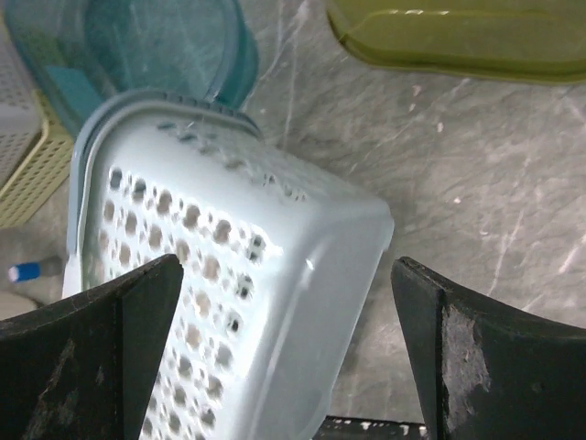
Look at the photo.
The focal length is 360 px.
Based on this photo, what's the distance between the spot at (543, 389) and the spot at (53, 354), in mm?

90 millimeters

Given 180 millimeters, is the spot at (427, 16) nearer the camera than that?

no

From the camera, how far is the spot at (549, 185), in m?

0.290 meters

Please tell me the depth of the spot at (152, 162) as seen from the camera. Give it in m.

0.220 meters

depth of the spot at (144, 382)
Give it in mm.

111 millimeters

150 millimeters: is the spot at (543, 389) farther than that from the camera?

no

